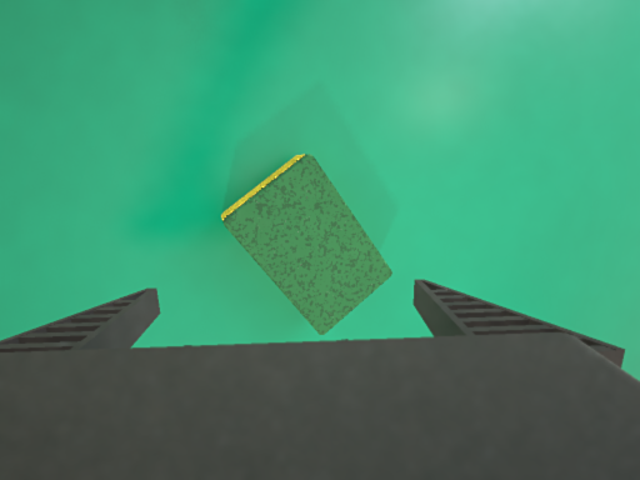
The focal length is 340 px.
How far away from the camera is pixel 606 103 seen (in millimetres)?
289

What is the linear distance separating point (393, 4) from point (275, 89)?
0.094 metres

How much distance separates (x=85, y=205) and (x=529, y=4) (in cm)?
32.1

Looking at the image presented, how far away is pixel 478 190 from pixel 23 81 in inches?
11.31

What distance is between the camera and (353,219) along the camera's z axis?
0.207m

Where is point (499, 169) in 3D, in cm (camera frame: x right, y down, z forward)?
(14.0, -5.5, 26.8)

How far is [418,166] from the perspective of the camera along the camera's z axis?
0.244m

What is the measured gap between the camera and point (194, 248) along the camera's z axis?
0.679 ft

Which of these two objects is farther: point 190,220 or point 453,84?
point 453,84

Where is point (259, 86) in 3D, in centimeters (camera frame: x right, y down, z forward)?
(-3.5, -9.0, 20.0)

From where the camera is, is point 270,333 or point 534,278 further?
point 534,278

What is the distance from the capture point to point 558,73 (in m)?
0.266

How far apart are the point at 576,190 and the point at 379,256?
0.211 metres

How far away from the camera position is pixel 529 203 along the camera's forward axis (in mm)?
285

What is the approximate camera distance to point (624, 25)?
0.277 metres

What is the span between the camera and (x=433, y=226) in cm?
25.9

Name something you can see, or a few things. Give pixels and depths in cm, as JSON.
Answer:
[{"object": "sponge", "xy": [308, 243], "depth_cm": 20.1}]
